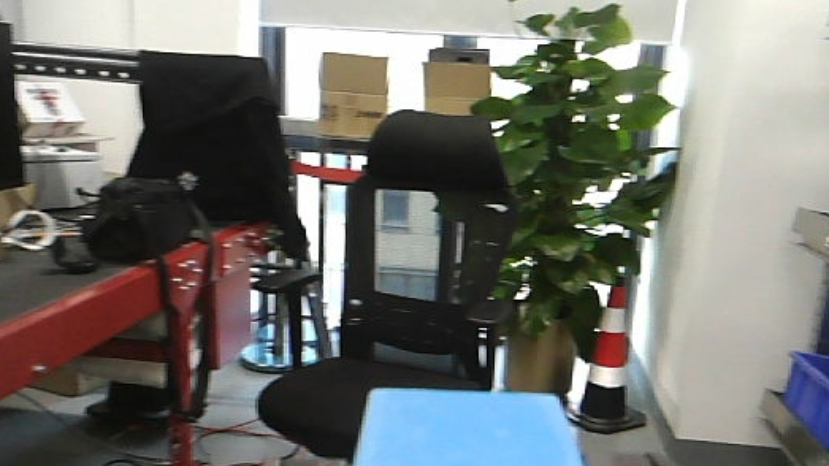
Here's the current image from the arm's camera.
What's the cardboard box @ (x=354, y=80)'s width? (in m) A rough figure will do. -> 0.23 m.
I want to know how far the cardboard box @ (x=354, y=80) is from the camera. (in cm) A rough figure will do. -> 275 cm.
